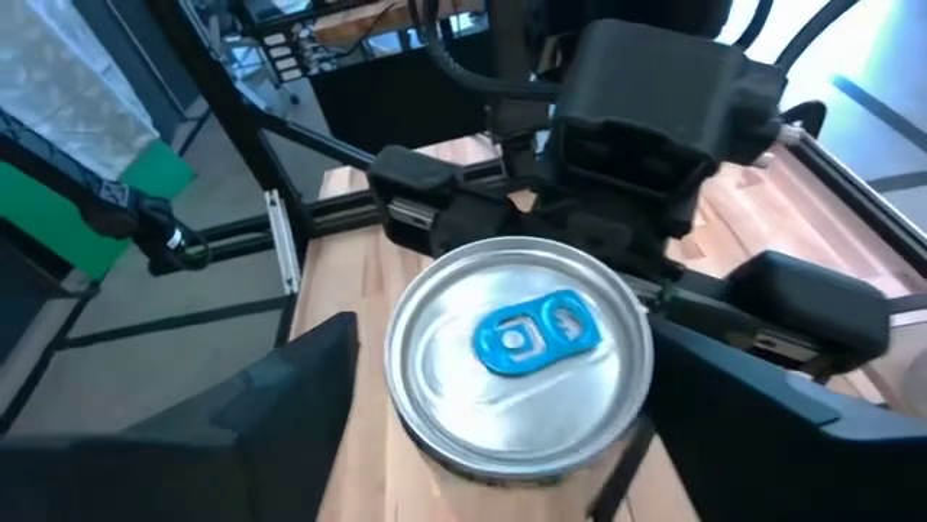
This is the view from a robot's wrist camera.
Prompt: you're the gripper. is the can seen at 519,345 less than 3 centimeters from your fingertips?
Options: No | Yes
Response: Yes

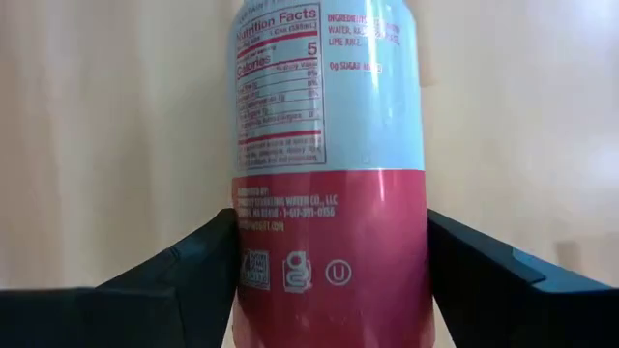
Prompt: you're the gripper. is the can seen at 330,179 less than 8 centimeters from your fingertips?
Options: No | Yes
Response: Yes

